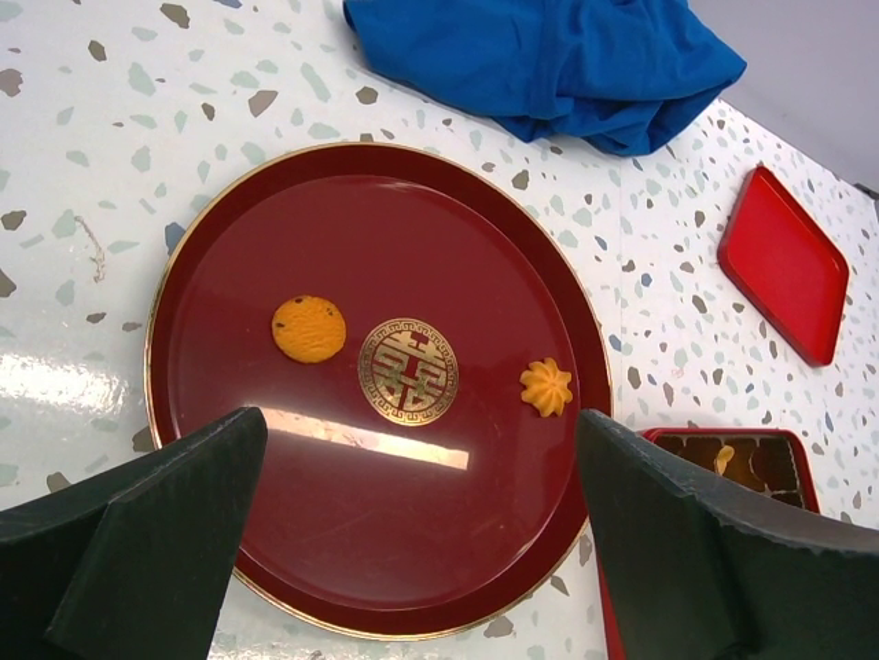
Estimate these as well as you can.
Input: Suppose a light puff of air blows the round cookie at 306,323 slightly toward the camera's right. Do the round cookie at 306,323 and the flower-shaped cookie at 544,381 end up closer together or further apart?
Output: closer together
Input: If you cropped inward from the right edge of this photo, which would be cut off first, the flower-shaped cookie at 544,381 or the gold emblem at 407,365?
Output: the flower-shaped cookie
Input: Trimming one side off the image so that the round cookie at 306,323 stays in, which side goes, the right or left?
Output: right
